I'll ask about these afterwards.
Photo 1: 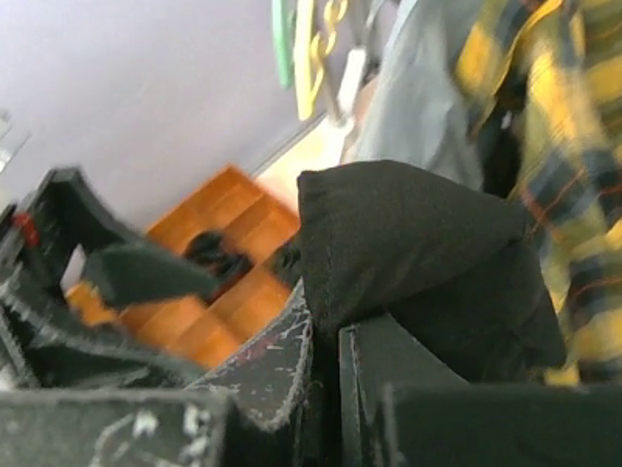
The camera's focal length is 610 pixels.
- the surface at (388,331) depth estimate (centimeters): 9.9
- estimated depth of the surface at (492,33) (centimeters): 39.0
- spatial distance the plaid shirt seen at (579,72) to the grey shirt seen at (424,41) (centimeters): 10.2
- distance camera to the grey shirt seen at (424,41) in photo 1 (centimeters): 39.4
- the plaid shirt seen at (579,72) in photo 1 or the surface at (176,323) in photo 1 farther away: surface at (176,323) in photo 1
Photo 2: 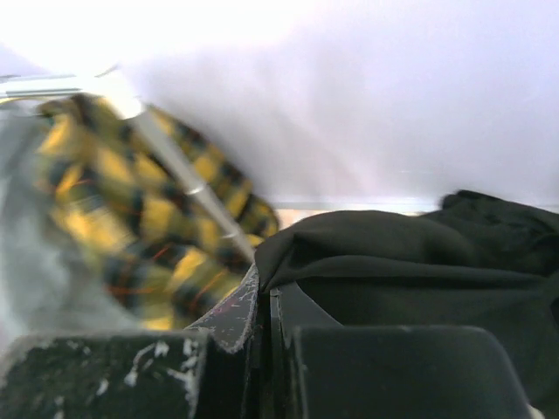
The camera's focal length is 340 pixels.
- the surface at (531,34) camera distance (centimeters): 44.3
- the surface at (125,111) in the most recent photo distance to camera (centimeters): 32.5
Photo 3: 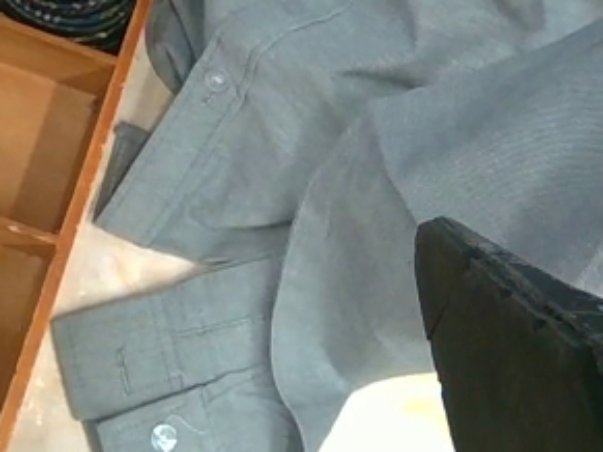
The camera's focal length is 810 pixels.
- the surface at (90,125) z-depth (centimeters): 38.0
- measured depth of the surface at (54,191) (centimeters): 37.0
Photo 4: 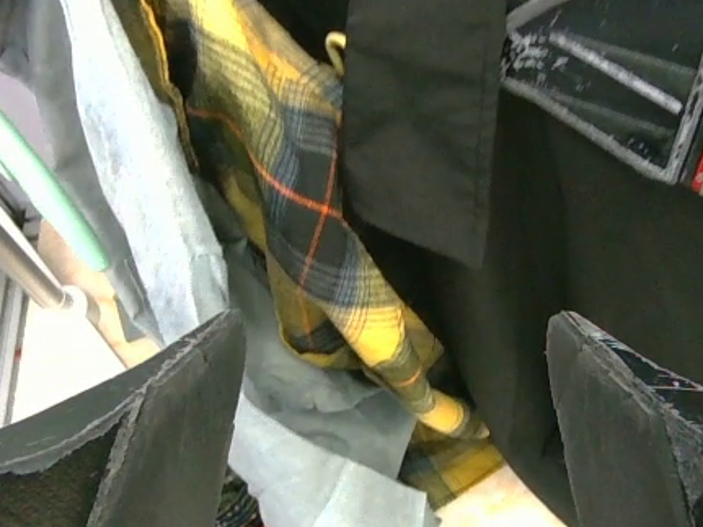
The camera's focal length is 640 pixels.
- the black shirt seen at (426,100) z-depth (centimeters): 21.1
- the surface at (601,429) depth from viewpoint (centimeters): 10.8
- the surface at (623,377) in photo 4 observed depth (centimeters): 10.0
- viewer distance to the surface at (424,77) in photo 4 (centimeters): 20.5
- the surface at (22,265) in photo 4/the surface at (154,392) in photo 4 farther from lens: surface at (22,265) in photo 4
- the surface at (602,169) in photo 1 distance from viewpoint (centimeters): 37.8
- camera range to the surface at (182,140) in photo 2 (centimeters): 63.5
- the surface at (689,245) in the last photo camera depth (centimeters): 22.1
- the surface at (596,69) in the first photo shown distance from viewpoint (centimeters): 61.7
